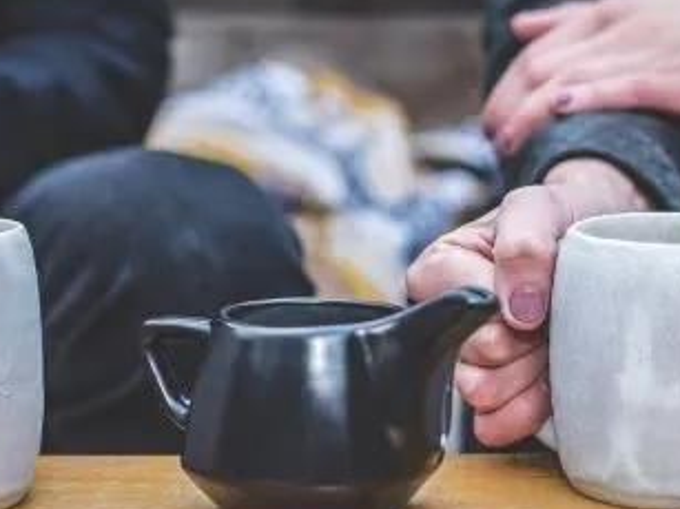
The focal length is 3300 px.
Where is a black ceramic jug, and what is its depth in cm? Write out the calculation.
Position in the image: (315, 403)
Opposite edges: (182, 426), (448, 381)
Size in the image = √((448 - 182)² + (426 - 381)²) = 270 px
Actual size ≈ 9.2 cm
Distance from the camera = focal length · actual size / size in the image = 3300 · 9.2 / 270 = 112.4 cm
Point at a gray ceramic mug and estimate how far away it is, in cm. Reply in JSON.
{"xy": [674, 359], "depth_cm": 115.6}
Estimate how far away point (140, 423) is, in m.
1.489
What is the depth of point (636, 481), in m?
1.167
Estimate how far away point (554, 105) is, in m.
1.416
